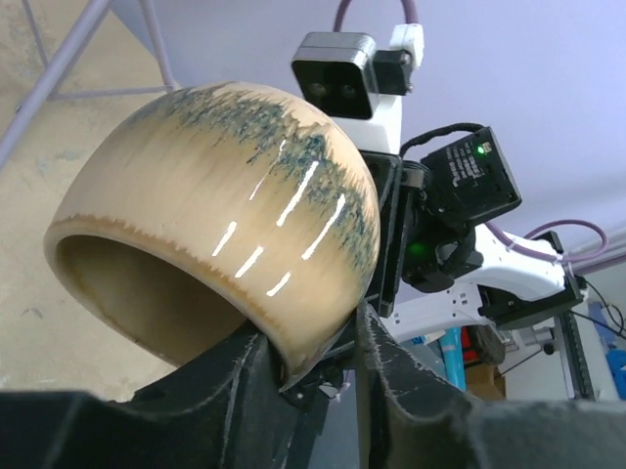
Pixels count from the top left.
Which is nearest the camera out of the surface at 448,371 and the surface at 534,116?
the surface at 534,116
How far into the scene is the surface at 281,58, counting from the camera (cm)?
74.2 centimeters
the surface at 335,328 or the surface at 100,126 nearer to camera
the surface at 335,328
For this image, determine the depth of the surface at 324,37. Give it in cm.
22.1 centimeters
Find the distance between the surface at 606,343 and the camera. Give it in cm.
261.2 centimeters
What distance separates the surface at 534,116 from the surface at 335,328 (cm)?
72.0 centimeters
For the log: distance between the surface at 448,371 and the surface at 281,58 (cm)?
87.2 centimeters
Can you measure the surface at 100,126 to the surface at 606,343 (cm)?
311.6 centimeters
